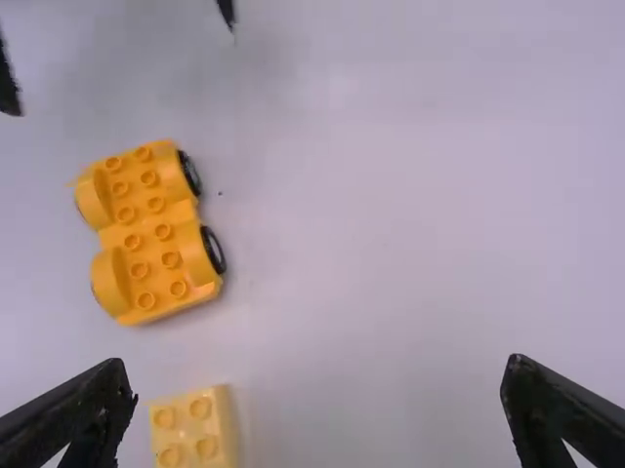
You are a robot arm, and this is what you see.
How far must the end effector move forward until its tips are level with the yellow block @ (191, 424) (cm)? 4.5 cm
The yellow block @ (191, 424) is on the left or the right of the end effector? left
